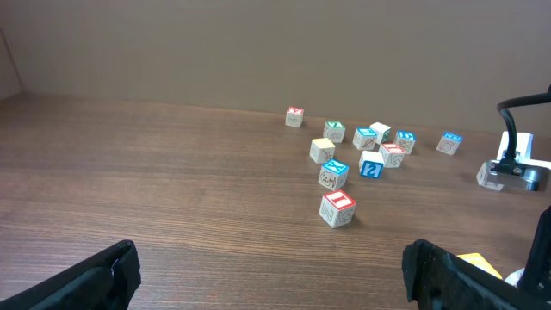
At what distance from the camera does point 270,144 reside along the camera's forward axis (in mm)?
497

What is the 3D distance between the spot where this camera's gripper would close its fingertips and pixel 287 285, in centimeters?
19.5

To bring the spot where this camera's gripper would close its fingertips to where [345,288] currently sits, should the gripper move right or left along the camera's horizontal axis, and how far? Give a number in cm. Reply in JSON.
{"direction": "right", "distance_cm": 6.9}

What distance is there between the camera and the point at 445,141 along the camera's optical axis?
1.725 feet

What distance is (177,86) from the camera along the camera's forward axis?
593 mm

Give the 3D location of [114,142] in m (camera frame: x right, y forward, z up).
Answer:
(-0.263, 0.452, 0.022)

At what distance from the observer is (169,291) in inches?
9.87

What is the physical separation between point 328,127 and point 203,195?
26.4 centimetres

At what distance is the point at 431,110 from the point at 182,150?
1.744ft

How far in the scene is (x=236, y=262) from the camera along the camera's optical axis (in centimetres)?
28.4

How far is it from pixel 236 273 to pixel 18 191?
292mm

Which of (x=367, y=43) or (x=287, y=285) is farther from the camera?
(x=367, y=43)

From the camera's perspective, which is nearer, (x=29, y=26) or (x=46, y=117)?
(x=46, y=117)

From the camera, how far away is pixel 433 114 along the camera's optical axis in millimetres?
619

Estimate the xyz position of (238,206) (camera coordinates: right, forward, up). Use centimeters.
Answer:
(-4.7, 35.4, -6.3)

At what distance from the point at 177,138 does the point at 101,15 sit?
0.946 feet

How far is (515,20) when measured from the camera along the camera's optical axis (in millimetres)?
517

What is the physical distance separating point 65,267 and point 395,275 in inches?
12.78

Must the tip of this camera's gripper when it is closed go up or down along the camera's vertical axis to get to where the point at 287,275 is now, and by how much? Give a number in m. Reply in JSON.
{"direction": "down", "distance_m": 0.085}

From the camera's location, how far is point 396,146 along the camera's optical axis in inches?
18.37

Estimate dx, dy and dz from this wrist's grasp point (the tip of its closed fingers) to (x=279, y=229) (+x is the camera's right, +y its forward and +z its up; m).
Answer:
(0.005, 0.232, -0.052)

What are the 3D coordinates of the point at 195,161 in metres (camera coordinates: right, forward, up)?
(-0.123, 0.429, -0.008)

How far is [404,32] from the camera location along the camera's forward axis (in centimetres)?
53.1

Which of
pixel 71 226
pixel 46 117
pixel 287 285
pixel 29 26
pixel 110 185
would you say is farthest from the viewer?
pixel 29 26

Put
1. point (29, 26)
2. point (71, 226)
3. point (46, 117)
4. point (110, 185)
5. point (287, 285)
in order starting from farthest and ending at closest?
1. point (29, 26)
2. point (46, 117)
3. point (110, 185)
4. point (71, 226)
5. point (287, 285)

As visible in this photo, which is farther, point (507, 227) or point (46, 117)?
point (46, 117)

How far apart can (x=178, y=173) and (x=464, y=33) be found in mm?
580
